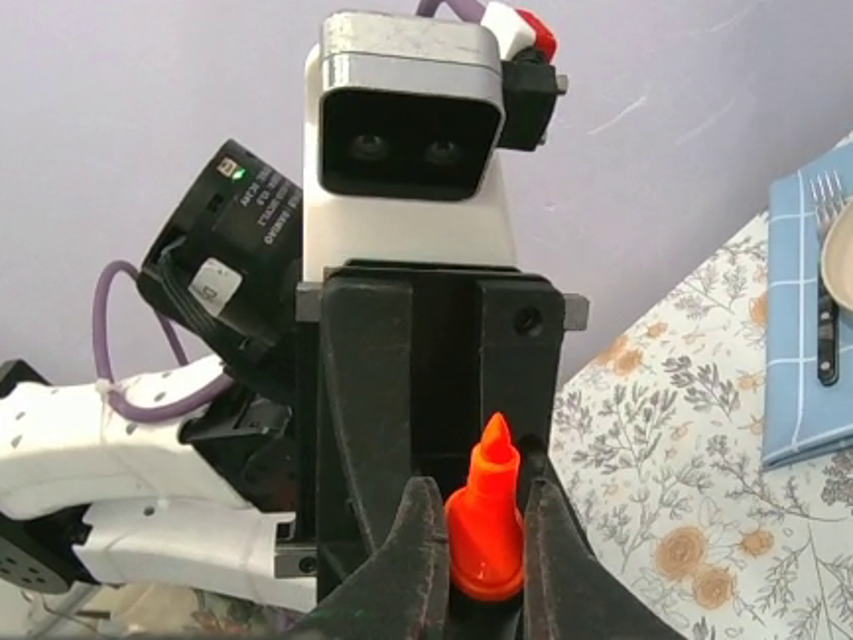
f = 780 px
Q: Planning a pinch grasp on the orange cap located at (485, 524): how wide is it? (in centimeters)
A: It measures about 1.2 cm.
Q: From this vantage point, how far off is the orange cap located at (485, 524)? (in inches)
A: 5.0 in, roughly.
